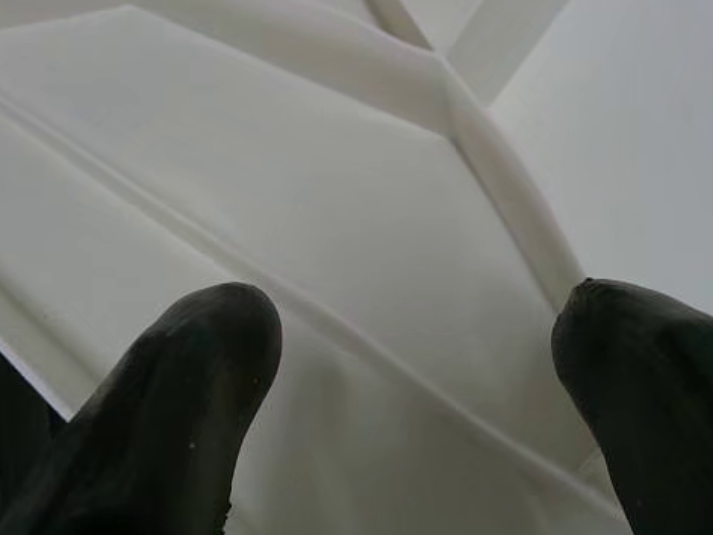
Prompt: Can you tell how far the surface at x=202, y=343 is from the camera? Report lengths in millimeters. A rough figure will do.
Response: Close to 77 millimeters.

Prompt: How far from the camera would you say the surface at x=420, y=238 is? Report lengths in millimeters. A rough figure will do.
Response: 145 millimeters.

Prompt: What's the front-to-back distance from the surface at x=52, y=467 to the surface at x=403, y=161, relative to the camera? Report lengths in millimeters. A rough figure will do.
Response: Just about 97 millimeters.

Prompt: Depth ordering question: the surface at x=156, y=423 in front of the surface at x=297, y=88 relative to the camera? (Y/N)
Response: Y.

